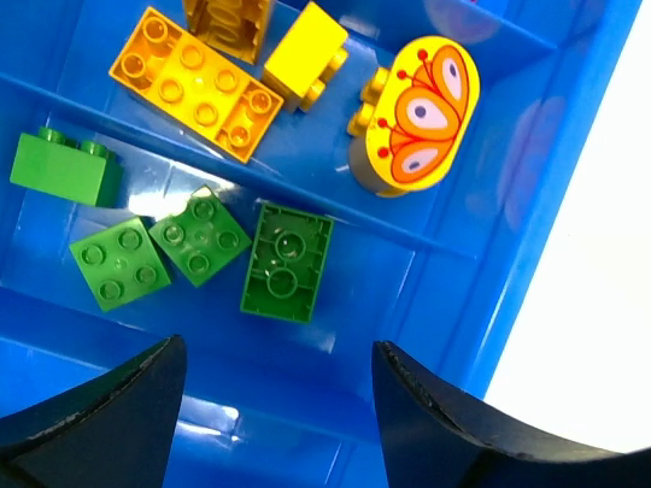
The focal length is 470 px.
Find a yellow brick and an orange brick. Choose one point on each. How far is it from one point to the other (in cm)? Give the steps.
Yellow brick: pixel (306, 54), depth ≈ 18.3 cm
Orange brick: pixel (195, 84), depth ≈ 18.9 cm
Difference across the image ≈ 4.5 cm
Depth difference = 18.9 − 18.3 = 0.6 cm
Total distance = √(difference across the image² + depth difference²) = √(4.5² + 0.6²) = 4.5 cm
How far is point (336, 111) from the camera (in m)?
0.217
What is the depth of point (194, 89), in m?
0.189
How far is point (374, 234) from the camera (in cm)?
22.4
